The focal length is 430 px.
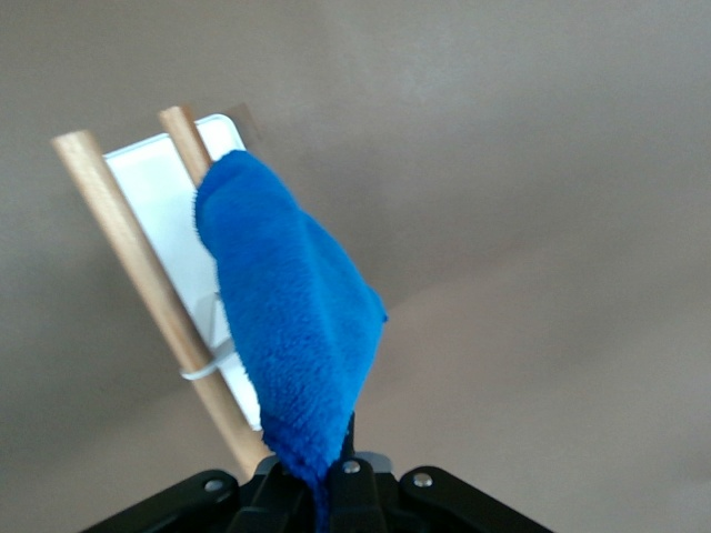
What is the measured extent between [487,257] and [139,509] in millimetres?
351

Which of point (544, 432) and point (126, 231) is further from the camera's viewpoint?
point (544, 432)

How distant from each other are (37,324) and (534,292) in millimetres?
420

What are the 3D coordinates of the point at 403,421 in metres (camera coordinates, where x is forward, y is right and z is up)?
(0.410, 0.043, -0.143)

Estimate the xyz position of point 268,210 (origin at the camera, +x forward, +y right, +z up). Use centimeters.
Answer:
(15.1, -3.2, 2.1)

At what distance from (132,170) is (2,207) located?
0.278 feet

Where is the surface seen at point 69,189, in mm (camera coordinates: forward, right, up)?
(292, -198, 56)

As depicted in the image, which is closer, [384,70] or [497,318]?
[384,70]

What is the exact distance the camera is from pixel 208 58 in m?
0.300

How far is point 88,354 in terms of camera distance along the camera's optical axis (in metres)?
0.317

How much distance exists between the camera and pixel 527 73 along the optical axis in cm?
37.1

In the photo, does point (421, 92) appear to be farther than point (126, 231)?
Yes

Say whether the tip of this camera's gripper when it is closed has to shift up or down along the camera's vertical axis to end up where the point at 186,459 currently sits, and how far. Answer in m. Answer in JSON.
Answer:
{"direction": "down", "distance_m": 0.094}

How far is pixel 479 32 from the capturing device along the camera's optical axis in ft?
1.153

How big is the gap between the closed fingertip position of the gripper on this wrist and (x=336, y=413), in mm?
47

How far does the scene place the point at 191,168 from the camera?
21.2 centimetres

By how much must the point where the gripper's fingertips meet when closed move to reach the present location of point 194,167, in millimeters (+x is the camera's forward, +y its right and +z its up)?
(48, -71, 114)

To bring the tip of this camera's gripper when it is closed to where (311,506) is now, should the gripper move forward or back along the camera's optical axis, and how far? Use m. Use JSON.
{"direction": "back", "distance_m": 0.051}

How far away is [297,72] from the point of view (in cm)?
31.8

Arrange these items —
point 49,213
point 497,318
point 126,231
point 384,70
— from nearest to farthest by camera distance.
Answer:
point 126,231 < point 49,213 < point 384,70 < point 497,318

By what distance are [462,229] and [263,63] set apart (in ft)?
0.692

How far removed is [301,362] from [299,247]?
0.131ft

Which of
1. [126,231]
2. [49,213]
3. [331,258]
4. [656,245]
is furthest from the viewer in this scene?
[656,245]

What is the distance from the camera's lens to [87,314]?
0.312 meters

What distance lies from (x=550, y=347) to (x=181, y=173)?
1.254 ft

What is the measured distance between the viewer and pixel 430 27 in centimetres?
33.9

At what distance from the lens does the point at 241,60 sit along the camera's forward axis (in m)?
0.306
